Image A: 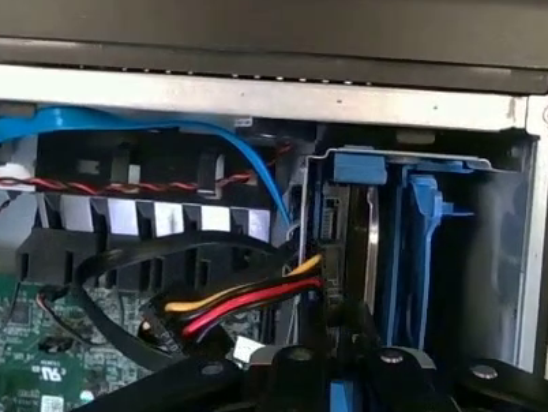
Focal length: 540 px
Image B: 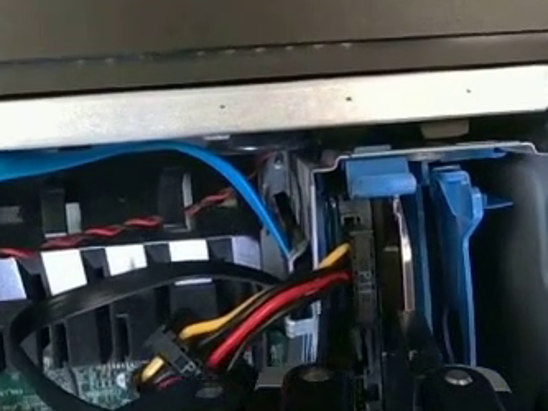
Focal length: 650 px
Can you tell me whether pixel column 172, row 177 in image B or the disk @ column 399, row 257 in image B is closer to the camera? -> It looks like the disk @ column 399, row 257 in image B is nearer.
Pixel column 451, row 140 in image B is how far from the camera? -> The camera is 16.2 cm from pixel column 451, row 140 in image B.
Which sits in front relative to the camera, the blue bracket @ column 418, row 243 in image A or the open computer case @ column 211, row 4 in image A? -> The open computer case is nearer the lens.
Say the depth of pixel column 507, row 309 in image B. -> Somewhere near 22.1 cm.
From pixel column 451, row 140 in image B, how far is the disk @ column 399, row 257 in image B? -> I get 3.4 cm.
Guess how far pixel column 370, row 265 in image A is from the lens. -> Pixel column 370, row 265 in image A sits about 18.0 cm away.
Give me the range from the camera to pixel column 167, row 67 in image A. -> Estimated at 15.8 cm.
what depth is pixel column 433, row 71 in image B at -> Pixel column 433, row 71 in image B sits about 14.6 cm away.
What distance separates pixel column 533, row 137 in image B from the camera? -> About 16.2 cm.
